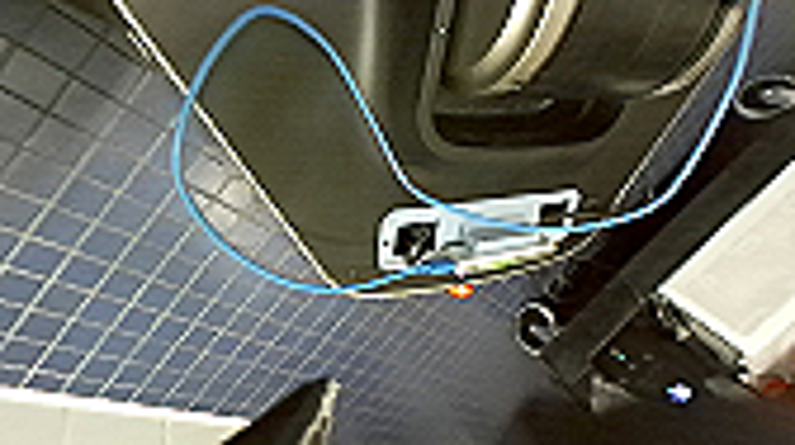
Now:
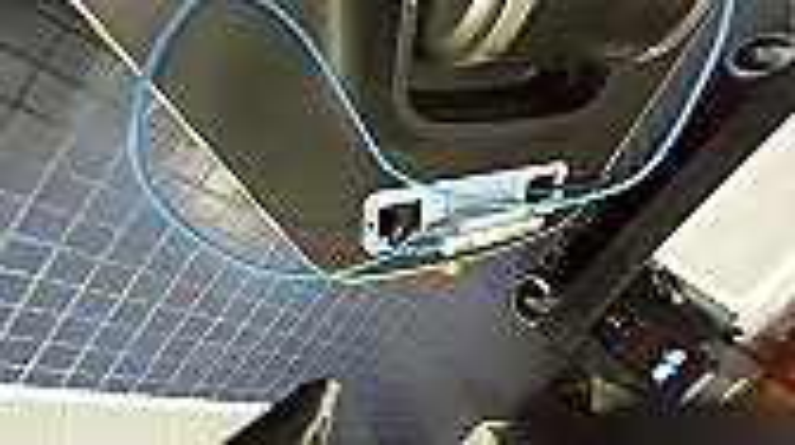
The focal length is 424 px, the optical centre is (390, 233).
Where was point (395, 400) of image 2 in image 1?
[397, 423]
